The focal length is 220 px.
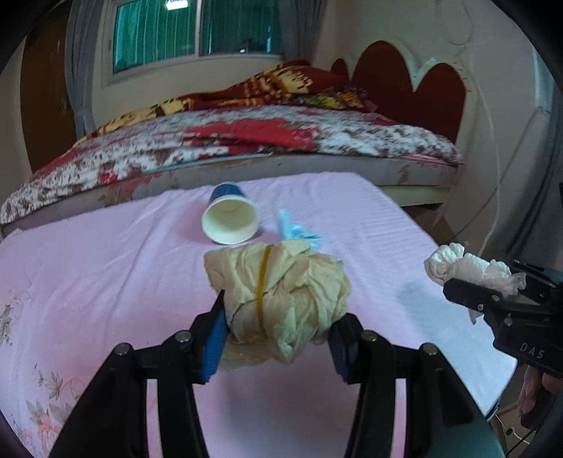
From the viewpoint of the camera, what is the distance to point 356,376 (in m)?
0.063

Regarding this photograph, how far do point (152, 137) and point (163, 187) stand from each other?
12.8 centimetres

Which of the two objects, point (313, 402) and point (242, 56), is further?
point (242, 56)

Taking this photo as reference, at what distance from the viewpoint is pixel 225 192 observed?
28.3 centimetres

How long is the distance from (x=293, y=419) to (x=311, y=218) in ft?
0.922

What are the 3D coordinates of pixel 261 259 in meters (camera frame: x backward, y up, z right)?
(-0.098, -0.009, -0.006)

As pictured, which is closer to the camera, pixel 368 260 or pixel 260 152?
pixel 368 260

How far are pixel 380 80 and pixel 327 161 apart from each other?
1.116m

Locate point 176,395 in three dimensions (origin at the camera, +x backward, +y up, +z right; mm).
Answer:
(-45, -44, -28)

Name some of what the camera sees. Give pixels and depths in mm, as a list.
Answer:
- crumpled yellowish paper wad (282, 289): 89 mm
- pink tablecloth (106, 275): 233 mm

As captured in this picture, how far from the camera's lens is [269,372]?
0.542 feet

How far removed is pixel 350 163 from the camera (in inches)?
21.28

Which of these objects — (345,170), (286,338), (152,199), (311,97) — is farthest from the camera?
(311,97)

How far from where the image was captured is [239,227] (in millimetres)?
297

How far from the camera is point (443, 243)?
811 millimetres

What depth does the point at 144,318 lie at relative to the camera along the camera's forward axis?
196 millimetres

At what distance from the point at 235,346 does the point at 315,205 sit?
308mm

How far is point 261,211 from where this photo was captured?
0.350 metres
